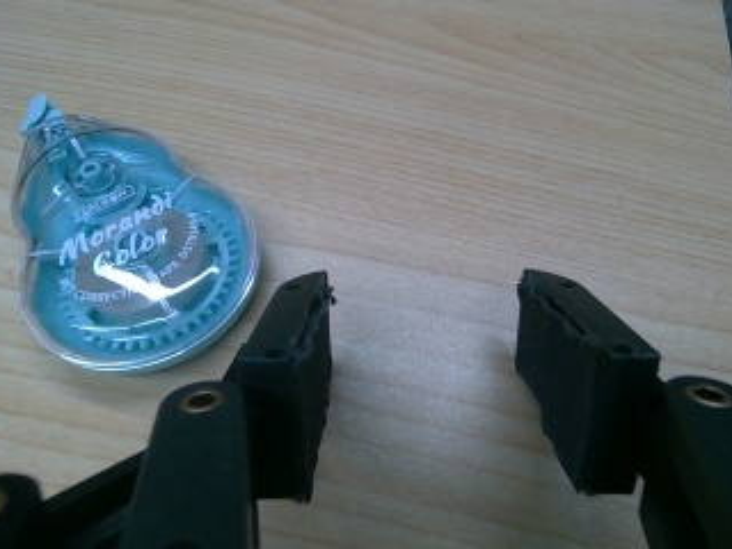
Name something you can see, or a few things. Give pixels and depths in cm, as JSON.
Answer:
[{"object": "dispenser", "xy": [136, 268], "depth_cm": 11.2}]

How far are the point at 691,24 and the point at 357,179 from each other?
143mm

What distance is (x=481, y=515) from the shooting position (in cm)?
9.6

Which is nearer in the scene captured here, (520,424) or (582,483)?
(582,483)

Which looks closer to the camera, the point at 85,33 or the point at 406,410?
the point at 406,410

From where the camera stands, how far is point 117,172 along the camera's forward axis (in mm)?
128

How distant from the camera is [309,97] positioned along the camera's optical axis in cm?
16.1

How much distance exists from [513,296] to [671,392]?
0.191 feet

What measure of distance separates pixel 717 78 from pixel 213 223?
168mm

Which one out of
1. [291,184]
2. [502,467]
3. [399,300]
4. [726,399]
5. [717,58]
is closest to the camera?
[726,399]

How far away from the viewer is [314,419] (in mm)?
77

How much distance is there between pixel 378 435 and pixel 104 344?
0.063 meters

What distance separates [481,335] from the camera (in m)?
0.116

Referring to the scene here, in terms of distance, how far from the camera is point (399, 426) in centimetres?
10.6

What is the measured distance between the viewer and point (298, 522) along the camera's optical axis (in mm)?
97

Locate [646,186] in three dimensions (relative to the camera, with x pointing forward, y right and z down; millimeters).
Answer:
(138, 80, -25)

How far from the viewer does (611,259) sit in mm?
126

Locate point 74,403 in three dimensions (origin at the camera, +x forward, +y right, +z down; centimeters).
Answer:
(11.0, -6.3, 2.8)
